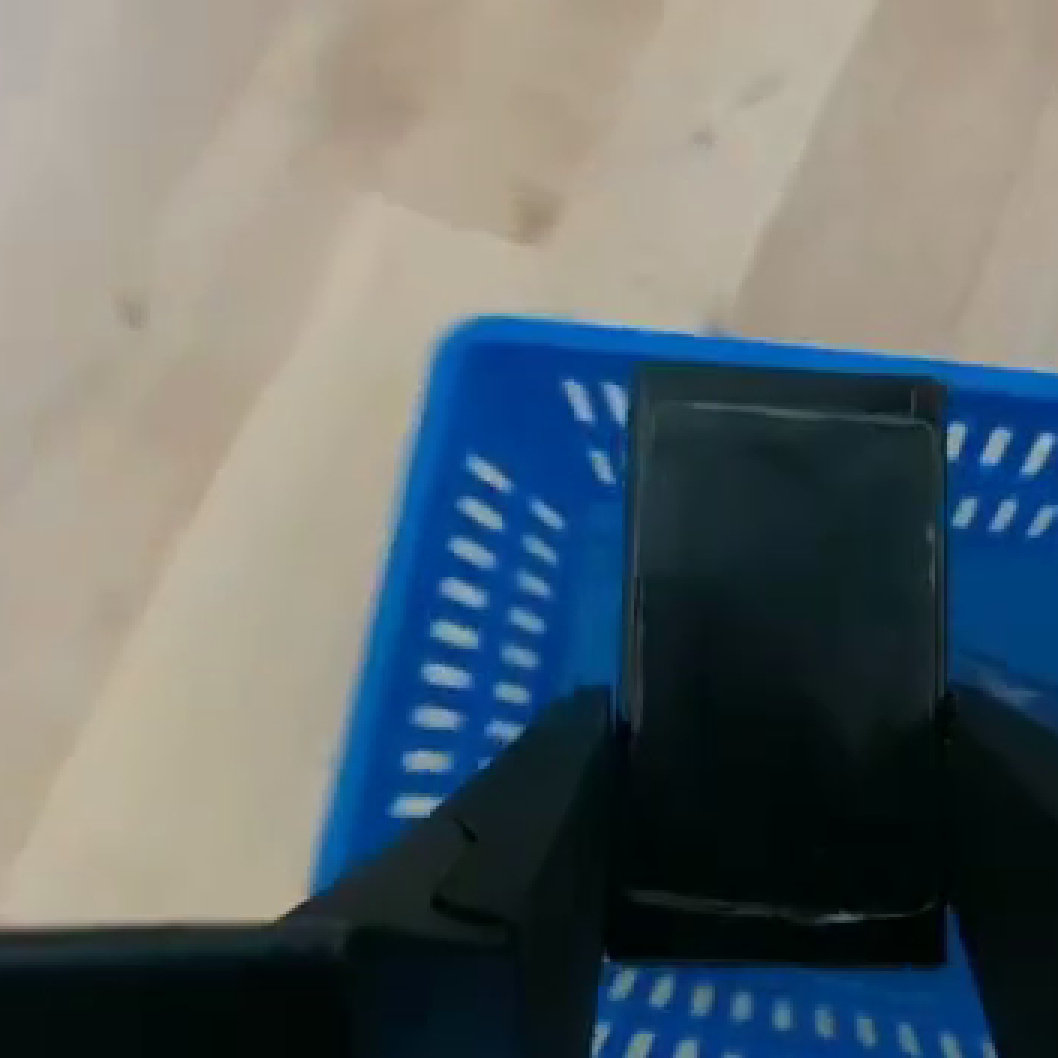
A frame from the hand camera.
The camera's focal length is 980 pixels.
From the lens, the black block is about 97 mm away.
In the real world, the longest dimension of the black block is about 59 mm.
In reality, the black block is 31 mm wide.
